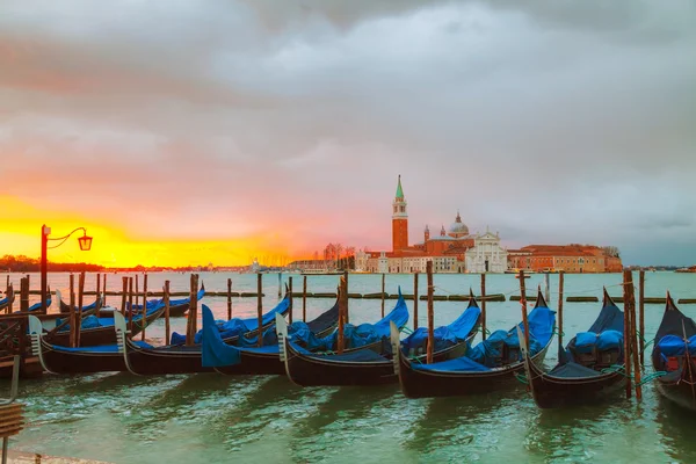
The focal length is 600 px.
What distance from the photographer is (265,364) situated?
27.7ft

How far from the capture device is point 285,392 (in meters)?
8.20

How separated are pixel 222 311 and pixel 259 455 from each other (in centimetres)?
2037

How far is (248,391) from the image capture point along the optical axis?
8.34 m

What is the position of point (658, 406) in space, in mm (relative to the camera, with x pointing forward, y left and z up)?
(7266, -3749, -2109)

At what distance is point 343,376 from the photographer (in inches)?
307

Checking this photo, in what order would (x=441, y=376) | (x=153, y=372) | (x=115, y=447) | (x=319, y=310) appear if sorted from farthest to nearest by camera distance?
1. (x=319, y=310)
2. (x=153, y=372)
3. (x=441, y=376)
4. (x=115, y=447)

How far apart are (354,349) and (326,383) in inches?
46.2

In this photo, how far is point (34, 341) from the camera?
837 centimetres

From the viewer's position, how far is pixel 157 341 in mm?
13867

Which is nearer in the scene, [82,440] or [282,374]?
[82,440]

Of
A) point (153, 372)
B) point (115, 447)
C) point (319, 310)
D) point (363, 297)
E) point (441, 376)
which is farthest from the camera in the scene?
point (363, 297)

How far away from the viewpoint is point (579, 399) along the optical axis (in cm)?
709

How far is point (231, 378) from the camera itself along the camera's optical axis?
30.2 feet

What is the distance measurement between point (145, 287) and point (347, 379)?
7.21m

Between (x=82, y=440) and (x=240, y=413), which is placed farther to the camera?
(x=240, y=413)

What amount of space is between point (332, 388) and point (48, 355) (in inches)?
157

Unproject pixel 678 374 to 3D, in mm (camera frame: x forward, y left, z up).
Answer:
(6664, -3657, -1575)

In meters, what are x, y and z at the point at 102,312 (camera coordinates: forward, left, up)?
(14.70, 5.99, -1.97)

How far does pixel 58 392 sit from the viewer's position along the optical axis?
8.05m

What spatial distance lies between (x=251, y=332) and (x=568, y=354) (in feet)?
18.1

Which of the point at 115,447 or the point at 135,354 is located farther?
the point at 135,354

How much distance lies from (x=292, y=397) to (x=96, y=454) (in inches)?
111
